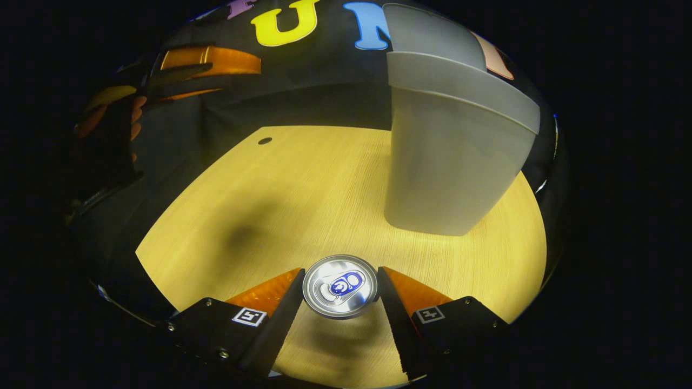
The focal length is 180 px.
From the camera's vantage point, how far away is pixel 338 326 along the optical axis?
0.18 meters

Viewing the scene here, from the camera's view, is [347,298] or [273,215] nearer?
[347,298]

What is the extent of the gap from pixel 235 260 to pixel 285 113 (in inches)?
25.10

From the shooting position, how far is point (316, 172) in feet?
1.35

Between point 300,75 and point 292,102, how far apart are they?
0.13 m

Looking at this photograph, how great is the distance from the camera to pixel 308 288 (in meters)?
0.12

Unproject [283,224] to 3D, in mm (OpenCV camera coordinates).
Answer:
(-114, 55, 311)

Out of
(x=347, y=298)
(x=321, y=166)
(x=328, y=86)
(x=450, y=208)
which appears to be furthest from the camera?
(x=328, y=86)

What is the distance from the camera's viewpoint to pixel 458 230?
0.25 metres

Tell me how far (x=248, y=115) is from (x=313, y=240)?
69.5 cm

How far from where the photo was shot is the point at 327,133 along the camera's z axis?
1.843 feet

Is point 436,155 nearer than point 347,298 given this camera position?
No

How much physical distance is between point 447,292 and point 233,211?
0.46 meters

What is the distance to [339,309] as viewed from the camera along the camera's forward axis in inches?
4.27

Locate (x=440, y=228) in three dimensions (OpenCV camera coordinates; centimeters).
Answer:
(16.3, 5.6, 25.7)

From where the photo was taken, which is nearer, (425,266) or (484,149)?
(484,149)

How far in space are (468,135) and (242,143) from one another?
730 mm

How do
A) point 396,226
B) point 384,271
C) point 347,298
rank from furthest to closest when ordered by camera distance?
point 396,226 → point 384,271 → point 347,298

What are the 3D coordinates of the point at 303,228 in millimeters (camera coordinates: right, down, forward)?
(-73, 60, 304)

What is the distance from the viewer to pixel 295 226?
308 mm

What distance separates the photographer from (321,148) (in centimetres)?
49.1

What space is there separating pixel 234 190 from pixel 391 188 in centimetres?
38.3

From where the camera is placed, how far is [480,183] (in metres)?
0.17
